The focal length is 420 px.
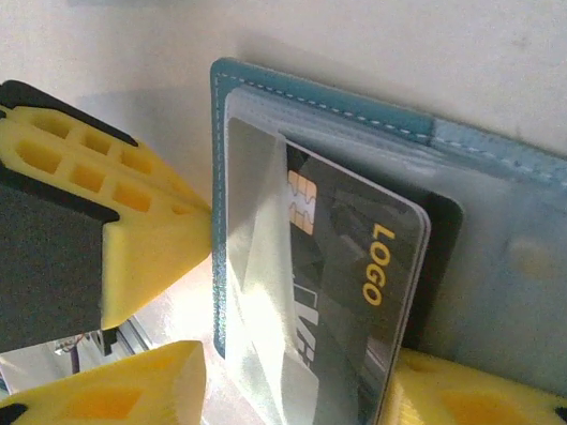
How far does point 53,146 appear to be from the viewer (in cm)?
10.8

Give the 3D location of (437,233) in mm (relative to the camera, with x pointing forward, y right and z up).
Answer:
(75, 27, -4)

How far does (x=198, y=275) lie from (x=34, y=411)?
0.108 meters

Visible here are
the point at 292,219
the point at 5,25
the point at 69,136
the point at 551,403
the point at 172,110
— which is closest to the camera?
the point at 551,403

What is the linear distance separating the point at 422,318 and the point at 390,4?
0.060m

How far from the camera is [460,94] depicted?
0.069m

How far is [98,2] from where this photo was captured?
0.168 m

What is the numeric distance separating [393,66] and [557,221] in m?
0.038

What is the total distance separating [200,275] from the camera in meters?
0.169

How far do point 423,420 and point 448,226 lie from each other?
0.031 metres

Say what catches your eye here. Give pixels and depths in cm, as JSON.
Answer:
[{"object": "open card holder", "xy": [329, 99], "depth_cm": 8.6}, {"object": "dark credit card", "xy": [354, 297], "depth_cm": 8.4}]

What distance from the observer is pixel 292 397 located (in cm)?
11.2

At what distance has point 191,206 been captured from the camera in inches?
4.93

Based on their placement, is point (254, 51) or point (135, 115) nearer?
point (254, 51)

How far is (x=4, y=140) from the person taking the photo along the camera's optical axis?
0.325 ft

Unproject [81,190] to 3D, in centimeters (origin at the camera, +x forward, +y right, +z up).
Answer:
(10.1, -4.9, 0.5)

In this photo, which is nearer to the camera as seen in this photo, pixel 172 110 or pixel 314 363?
pixel 314 363

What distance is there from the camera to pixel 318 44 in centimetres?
8.9
